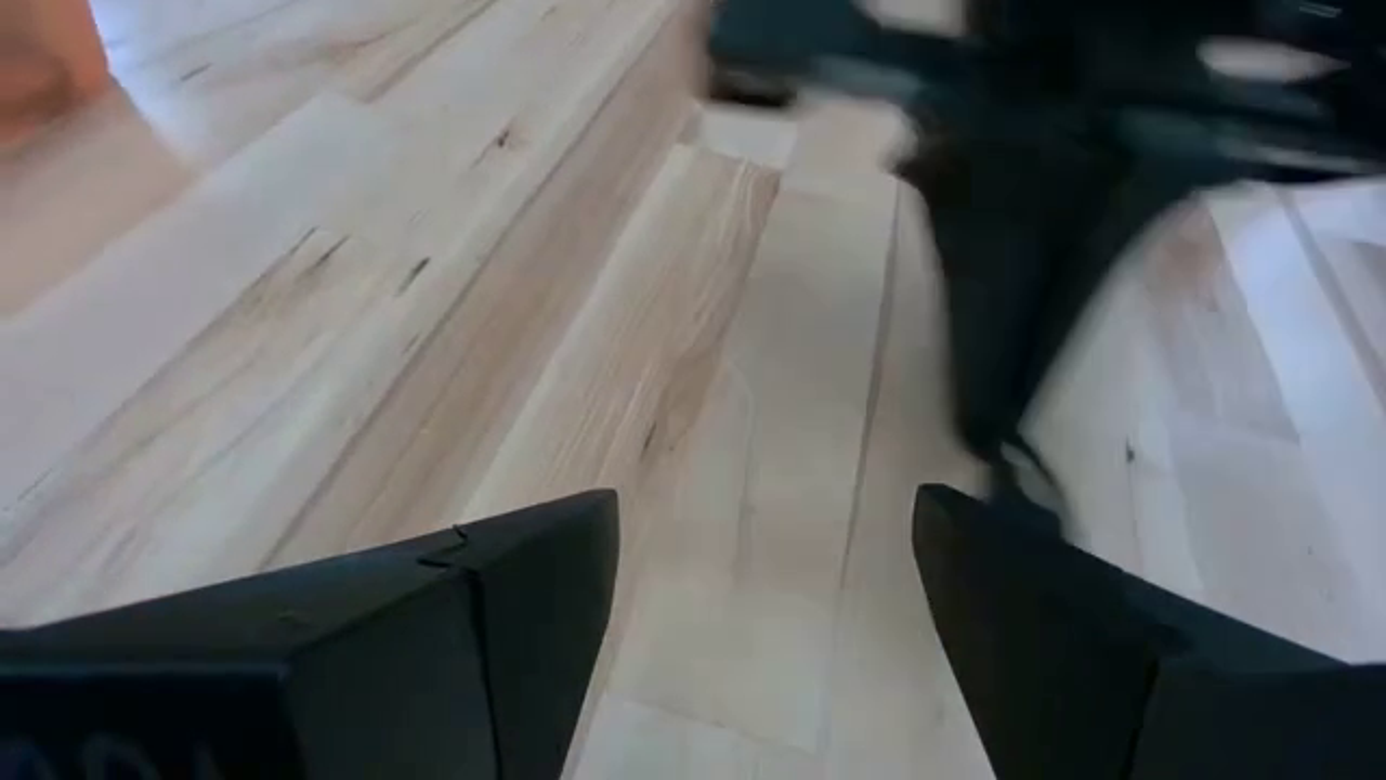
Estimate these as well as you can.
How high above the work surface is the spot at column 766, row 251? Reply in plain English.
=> Measured up from the work surface, the spot at column 766, row 251 is at 0 mm.
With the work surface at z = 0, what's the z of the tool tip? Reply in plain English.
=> The tool tip's height over the work surface is 53 mm.
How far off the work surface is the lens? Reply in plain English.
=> The lens's height over the work surface is 147 mm.
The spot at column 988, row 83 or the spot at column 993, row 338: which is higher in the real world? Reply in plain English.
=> Of the spot at column 988, row 83 and the spot at column 993, row 338, the spot at column 988, row 83 is higher.
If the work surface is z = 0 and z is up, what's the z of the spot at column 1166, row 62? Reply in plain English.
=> Relative to the work surface, the height of the spot at column 1166, row 62 is 90 mm.
